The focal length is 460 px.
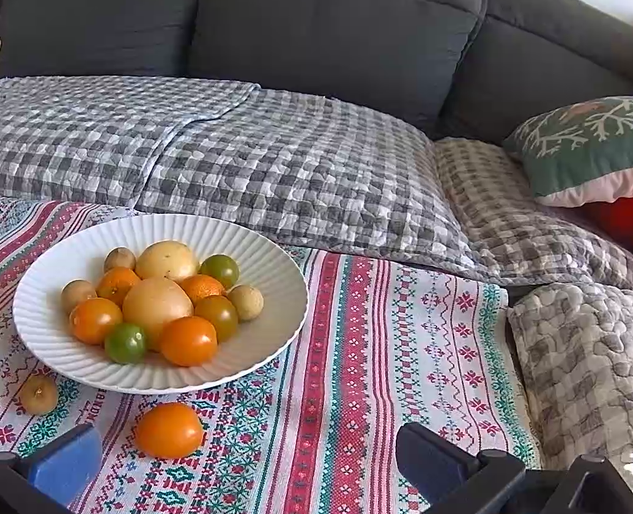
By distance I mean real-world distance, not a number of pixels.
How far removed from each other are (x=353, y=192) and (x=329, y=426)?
26.8 centimetres

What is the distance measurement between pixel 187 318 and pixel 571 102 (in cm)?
87.7

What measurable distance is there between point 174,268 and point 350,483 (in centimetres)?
19.6

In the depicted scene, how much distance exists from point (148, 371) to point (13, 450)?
3.96 inches

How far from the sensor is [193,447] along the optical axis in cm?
23.0

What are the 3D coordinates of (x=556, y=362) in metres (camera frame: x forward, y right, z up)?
(0.333, 0.202, -0.078)

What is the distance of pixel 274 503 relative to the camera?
8.50 inches

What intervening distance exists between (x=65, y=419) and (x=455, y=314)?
322 millimetres

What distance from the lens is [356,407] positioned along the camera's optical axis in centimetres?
27.6

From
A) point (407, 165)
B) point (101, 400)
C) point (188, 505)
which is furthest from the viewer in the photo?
point (407, 165)

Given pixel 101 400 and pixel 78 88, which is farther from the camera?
pixel 78 88

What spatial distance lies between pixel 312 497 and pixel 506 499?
0.179 meters

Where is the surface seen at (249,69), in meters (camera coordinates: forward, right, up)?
(0.888, -0.127, 0.394)

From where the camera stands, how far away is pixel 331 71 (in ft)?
2.814

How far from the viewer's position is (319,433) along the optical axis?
0.266 m

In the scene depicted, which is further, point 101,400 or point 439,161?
point 439,161

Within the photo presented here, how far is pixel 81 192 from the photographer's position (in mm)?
461

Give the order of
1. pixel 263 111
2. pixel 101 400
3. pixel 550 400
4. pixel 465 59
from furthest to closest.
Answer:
pixel 465 59
pixel 263 111
pixel 550 400
pixel 101 400

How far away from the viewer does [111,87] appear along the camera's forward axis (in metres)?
0.773

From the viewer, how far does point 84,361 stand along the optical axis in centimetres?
24.5

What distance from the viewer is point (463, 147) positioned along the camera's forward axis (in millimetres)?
805

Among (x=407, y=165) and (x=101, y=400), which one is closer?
(x=101, y=400)

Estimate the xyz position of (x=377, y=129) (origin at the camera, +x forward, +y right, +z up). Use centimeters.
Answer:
(76.1, 10.8, 22.1)
